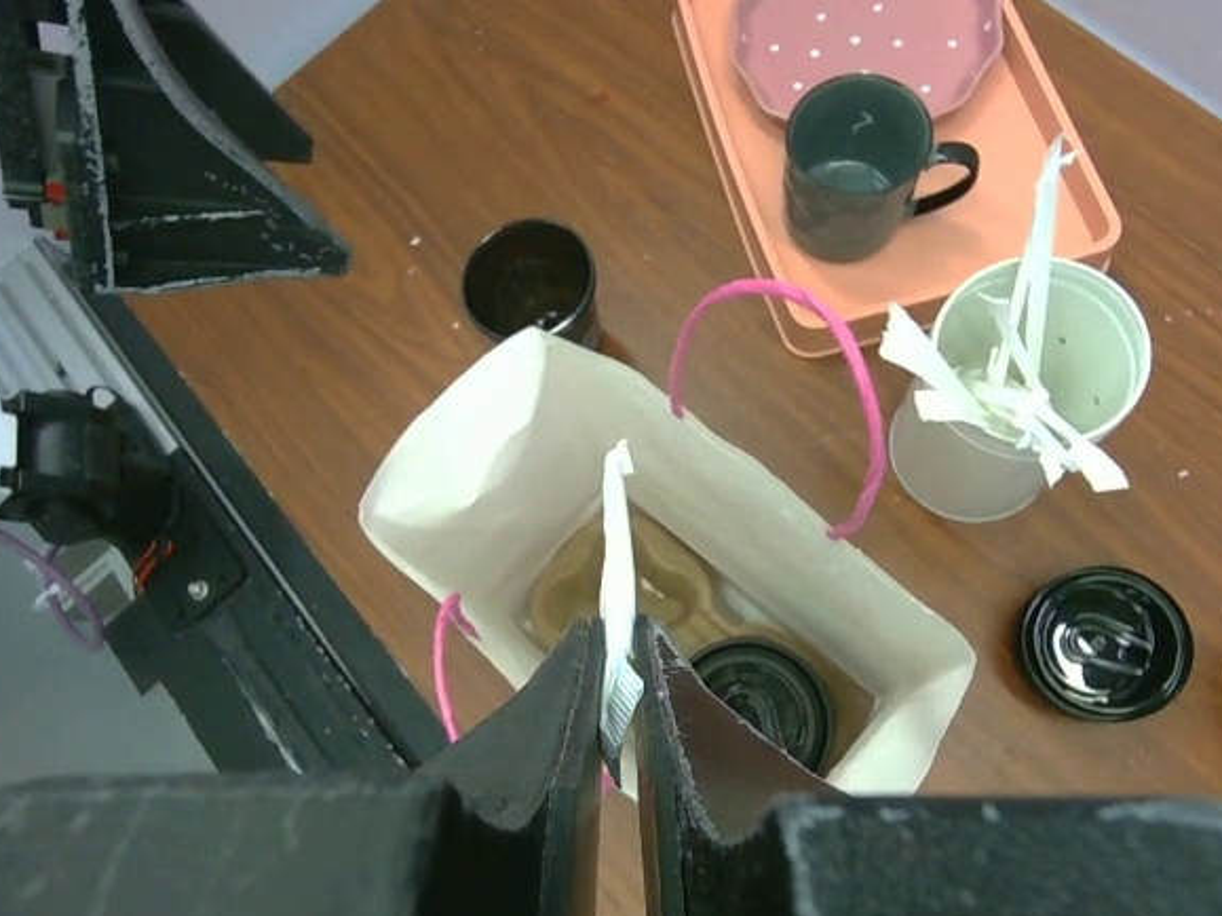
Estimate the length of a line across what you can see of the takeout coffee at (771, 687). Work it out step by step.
Actual span ≈ 7.4 cm
Endpoints: (718, 643), (830, 736)
Apparent span = √((830 − 718)² + (736 − 643)²) = 146 px
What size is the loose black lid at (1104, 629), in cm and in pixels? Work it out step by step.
Actual span ≈ 8.8 cm
Endpoints: (1104, 566), (1104, 720)
Apparent span = 720 − 566 = 154 px
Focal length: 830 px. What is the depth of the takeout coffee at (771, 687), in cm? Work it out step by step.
Depth = focal length × actual span / apparent span = 830 × 7.4 / 146 = 42.1 cm
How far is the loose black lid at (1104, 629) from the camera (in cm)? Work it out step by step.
Depth = focal length × actual span / apparent span = 830 × 8.8 / 154 = 47.4 cm
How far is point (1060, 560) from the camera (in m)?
0.54
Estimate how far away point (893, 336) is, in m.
0.37
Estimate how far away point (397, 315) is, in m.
0.66
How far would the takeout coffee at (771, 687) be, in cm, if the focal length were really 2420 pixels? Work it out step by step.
Depth = focal length × actual span / apparent span = 2420 × 7.4 / 146 = 122.7 cm
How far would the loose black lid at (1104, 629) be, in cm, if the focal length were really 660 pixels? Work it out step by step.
Depth = focal length × actual span / apparent span = 660 × 8.8 / 154 = 37.7 cm
